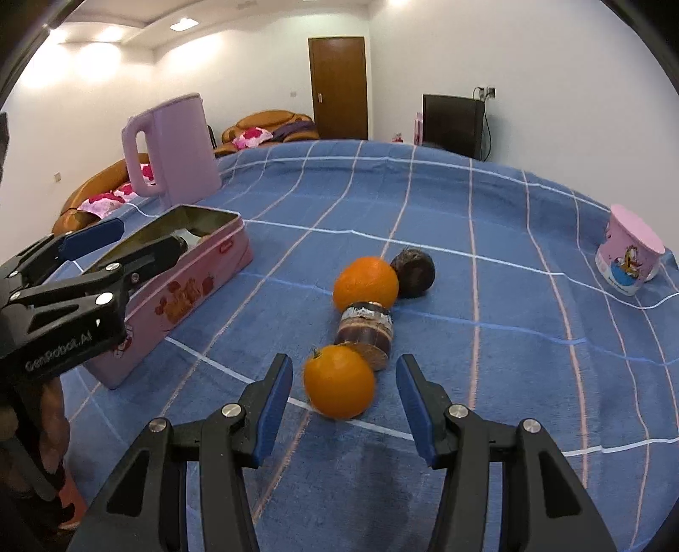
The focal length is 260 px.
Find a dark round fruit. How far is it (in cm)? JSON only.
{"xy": [414, 272], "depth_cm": 18.5}
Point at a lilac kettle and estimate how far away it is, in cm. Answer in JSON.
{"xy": [172, 149], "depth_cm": 34.2}
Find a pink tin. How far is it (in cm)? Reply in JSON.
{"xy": [183, 293], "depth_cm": 18.9}
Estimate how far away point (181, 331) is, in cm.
18.5
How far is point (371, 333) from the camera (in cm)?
13.9
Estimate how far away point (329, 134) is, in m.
3.77
